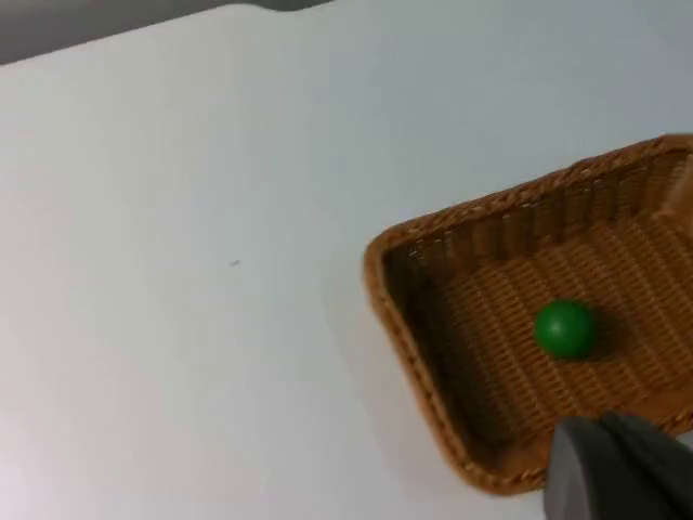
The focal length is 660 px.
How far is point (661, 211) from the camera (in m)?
0.546
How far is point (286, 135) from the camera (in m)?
0.585
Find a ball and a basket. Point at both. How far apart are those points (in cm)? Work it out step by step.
Ball: at (565, 328), depth: about 47.2 cm
Basket: at (433, 359), depth: about 49.0 cm
Offset across the image: about 9.4 cm
Depth offset = 49.0 - 47.2 = 1.8 cm
Distance = sqrt(offset across the image^2 + depth offset^2) = sqrt(9.4^2 + 1.8^2) = 9.6 cm
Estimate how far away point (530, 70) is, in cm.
61.8
